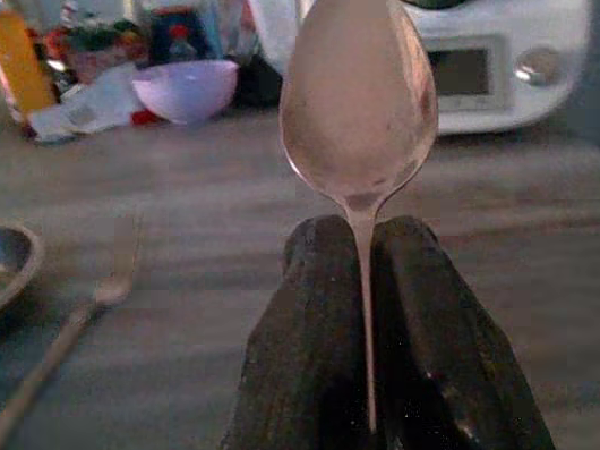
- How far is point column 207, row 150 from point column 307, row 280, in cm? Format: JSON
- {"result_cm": 45.8}
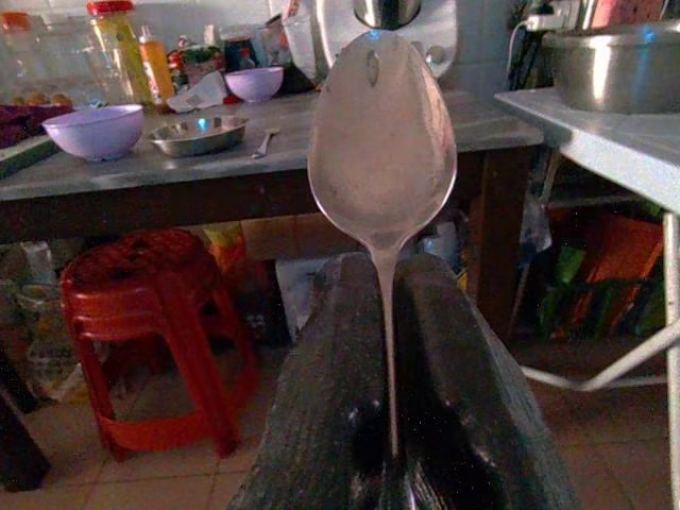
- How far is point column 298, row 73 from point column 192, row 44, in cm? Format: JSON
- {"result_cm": 26.8}
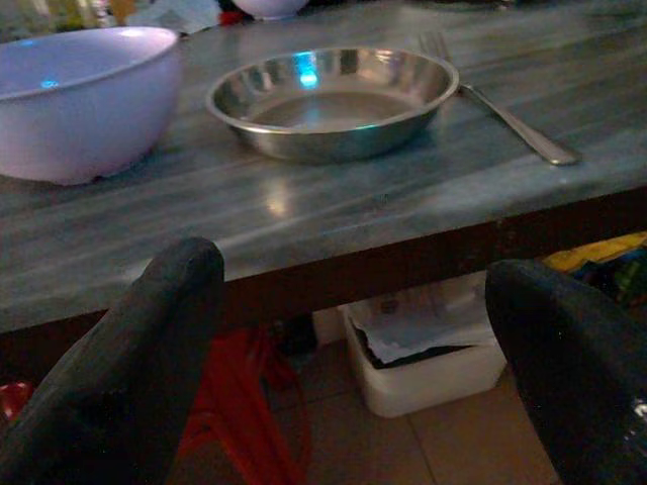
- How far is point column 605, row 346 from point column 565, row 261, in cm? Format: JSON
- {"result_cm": 84.1}
